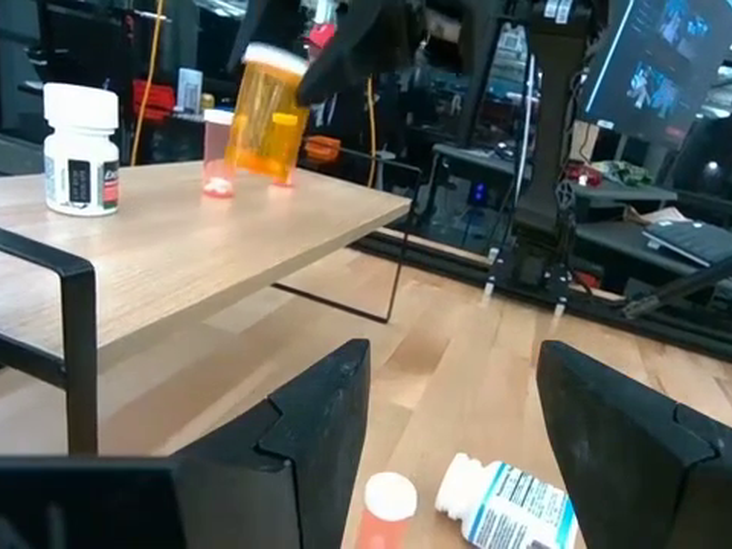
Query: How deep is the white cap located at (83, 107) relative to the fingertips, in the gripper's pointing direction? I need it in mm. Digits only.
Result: 177
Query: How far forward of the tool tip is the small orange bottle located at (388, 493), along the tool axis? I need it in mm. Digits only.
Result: 102
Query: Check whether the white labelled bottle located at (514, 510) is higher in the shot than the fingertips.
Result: no
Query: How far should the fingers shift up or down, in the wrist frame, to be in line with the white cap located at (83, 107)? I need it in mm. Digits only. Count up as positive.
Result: 53
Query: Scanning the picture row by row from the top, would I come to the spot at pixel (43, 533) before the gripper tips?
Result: no
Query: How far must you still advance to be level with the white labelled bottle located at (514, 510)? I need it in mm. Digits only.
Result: 131
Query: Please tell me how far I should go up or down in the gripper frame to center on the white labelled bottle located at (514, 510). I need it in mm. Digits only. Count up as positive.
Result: -173
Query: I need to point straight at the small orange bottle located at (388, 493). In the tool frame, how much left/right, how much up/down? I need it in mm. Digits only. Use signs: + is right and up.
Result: (-22, -132)
